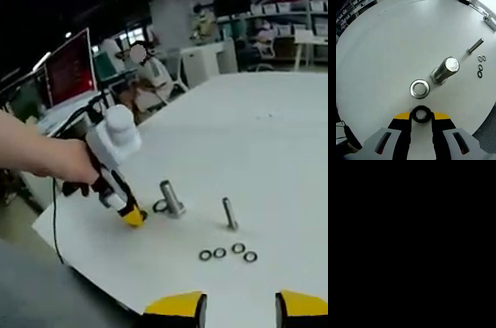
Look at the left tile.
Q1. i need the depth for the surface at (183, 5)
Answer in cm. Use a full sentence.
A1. The surface at (183, 5) has a depth from the camera of 429.0 cm.

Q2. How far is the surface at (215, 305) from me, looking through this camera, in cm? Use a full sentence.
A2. Looking through the camera, the surface at (215, 305) is about 23.9 cm away.

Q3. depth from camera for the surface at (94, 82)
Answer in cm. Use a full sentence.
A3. Looking through the camera, the surface at (94, 82) is about 77.6 cm away.

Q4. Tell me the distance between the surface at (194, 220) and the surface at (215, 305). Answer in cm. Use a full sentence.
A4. The surface at (194, 220) and the surface at (215, 305) sit about 15.8 cm from each other.

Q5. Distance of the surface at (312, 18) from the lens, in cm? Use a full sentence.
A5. From where the picture was taken, the surface at (312, 18) is about 352.2 cm away.

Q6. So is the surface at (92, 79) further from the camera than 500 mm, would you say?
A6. Yes.

